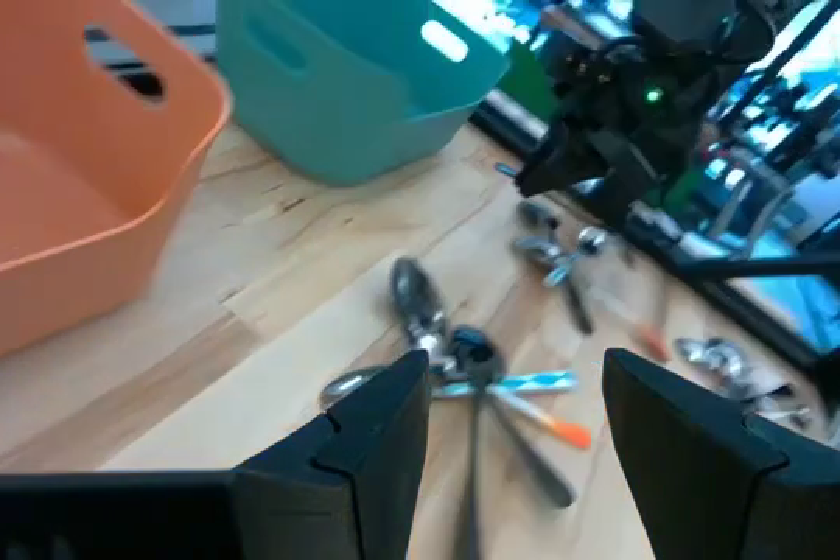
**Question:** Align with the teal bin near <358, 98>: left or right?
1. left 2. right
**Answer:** 1

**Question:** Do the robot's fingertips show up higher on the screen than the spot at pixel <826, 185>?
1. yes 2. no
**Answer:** 2

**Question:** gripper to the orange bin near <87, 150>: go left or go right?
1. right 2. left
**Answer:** 2

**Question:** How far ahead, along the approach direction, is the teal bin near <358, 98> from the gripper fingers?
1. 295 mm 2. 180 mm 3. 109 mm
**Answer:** 1

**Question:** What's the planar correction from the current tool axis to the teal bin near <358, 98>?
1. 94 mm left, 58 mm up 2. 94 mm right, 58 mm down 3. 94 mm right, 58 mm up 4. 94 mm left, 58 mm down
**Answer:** 1

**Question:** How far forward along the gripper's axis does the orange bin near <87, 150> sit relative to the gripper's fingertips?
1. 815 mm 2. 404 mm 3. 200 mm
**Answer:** 3

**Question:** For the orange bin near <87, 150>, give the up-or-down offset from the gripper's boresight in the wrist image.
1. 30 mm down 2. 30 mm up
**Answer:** 2

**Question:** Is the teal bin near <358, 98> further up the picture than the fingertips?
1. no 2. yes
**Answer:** 2

